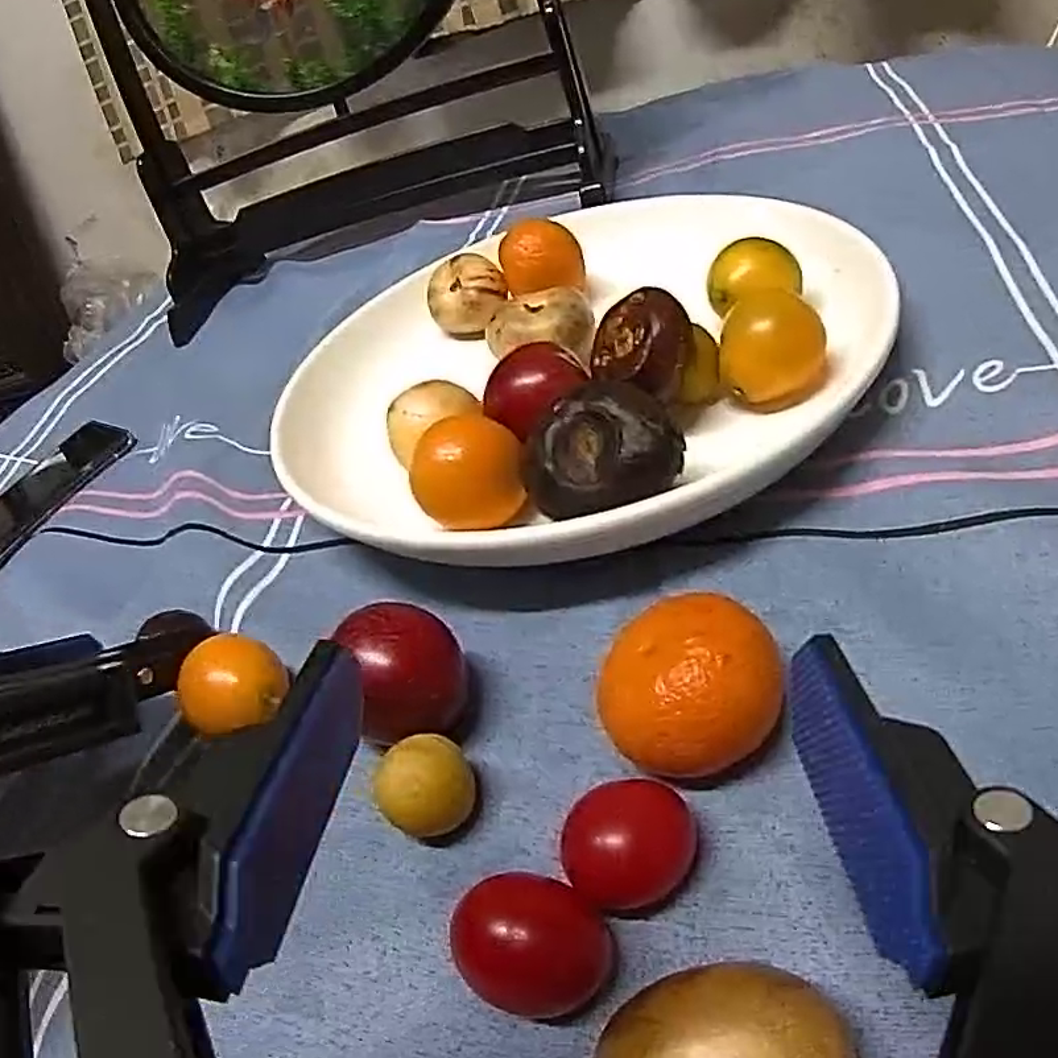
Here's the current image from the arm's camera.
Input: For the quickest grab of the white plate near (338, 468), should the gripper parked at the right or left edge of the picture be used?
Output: left
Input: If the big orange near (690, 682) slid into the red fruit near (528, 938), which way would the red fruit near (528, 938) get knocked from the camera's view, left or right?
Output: left
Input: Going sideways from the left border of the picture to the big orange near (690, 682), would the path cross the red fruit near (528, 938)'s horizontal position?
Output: yes
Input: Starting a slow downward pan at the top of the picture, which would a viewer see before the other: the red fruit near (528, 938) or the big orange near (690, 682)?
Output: the big orange
